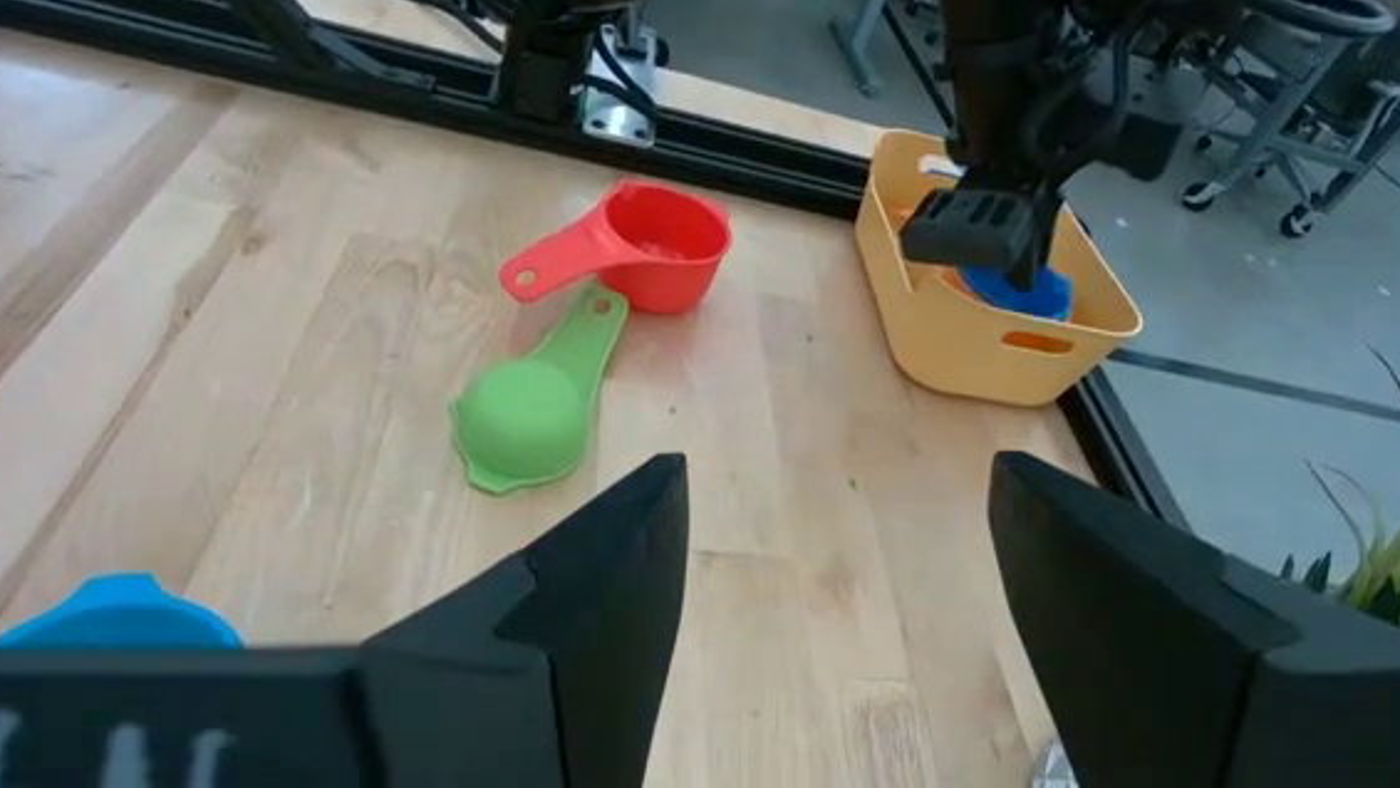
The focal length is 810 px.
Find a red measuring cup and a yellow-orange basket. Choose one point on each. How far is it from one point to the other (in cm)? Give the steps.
Red measuring cup: pixel (620, 239), depth ≈ 42.4 cm
Yellow-orange basket: pixel (972, 350), depth ≈ 46.0 cm
Offset across the image ≈ 20.4 cm
Depth offset = 46.0 - 42.4 = 3.6 cm
Distance = sqrt(offset across the image^2 + depth offset^2) = sqrt(20.4^2 + 3.6^2) = 20.7 cm
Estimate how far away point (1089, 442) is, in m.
0.49
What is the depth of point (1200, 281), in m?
2.85
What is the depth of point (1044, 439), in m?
0.49
